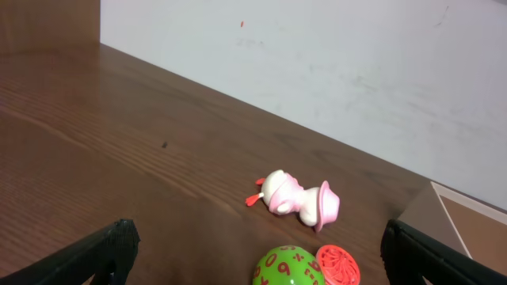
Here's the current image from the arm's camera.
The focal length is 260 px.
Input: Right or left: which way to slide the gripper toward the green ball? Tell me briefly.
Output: Right!
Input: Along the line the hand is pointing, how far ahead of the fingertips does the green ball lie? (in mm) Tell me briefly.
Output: Roughly 77 millimetres ahead of the tips.
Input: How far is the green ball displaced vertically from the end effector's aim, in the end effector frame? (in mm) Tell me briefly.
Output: Jog 117 millimetres down.
